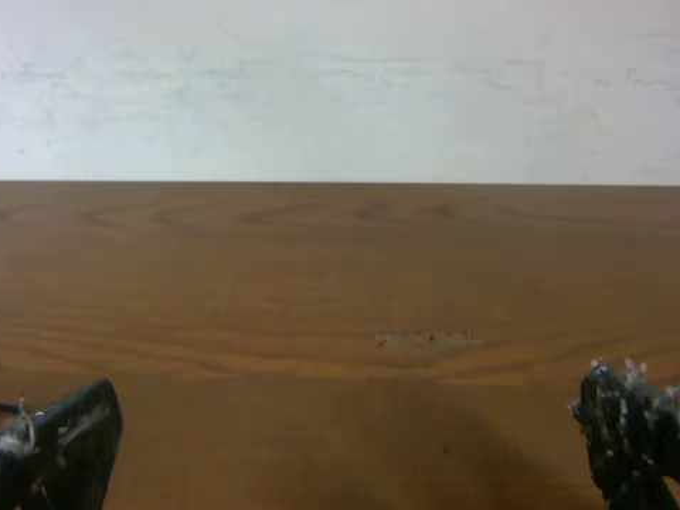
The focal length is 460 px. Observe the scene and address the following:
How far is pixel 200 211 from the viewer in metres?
0.540

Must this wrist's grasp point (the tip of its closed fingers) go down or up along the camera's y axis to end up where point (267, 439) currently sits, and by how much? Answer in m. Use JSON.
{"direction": "down", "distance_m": 0.079}

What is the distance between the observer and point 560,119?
53.5 centimetres

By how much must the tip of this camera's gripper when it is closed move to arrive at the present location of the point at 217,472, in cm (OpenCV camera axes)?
(-6.9, 9.0, 16.7)

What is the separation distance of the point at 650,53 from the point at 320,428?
0.522 meters

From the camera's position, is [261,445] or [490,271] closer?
[261,445]

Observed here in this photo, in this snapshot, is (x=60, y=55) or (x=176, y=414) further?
(x=60, y=55)

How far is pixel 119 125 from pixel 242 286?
31.4cm

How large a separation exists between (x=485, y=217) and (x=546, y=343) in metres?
0.201

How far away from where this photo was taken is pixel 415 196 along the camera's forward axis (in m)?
0.564

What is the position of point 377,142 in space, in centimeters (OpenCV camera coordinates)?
(4.6, -13.7, 56.1)

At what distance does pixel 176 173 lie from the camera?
1.974ft

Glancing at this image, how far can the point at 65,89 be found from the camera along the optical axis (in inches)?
21.87

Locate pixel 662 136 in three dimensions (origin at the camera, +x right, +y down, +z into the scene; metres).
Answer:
(0.382, -0.140, 0.541)

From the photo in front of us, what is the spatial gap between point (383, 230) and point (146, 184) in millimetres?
330

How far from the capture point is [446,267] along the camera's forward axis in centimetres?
43.5

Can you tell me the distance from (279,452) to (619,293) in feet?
1.036

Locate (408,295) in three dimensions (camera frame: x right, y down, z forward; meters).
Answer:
(0.060, 0.035, 0.400)

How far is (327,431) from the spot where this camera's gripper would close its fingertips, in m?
0.204

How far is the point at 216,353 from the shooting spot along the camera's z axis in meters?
0.342

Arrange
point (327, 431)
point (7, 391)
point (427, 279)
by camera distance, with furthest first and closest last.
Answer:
point (427, 279) → point (7, 391) → point (327, 431)

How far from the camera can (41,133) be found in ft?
1.928

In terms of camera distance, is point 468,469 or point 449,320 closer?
point 468,469

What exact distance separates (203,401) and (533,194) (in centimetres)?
45.1

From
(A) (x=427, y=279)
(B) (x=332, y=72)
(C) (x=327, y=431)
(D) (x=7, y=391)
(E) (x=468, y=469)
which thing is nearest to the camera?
(E) (x=468, y=469)

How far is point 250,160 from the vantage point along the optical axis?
0.584m

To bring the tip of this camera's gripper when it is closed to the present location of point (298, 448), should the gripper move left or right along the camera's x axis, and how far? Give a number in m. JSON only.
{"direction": "left", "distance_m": 0.024}
